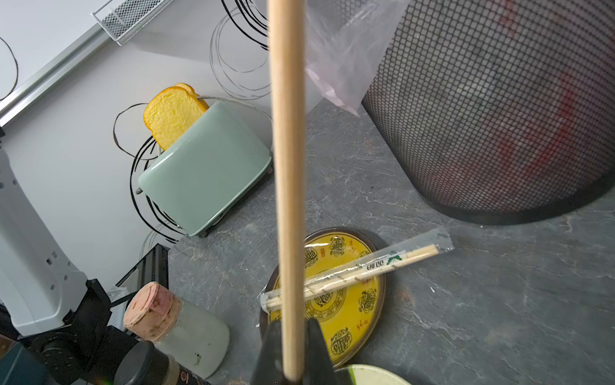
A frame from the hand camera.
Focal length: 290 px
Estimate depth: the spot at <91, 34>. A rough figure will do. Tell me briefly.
The spot at <91, 34> appears at a camera distance of 50 cm.

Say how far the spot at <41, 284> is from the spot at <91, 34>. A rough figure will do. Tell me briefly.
The spot at <41, 284> and the spot at <91, 34> sit about 43 cm from each other.

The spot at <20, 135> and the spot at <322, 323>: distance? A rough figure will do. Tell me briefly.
Taking depth into account, the spot at <20, 135> and the spot at <322, 323> are 65 cm apart.

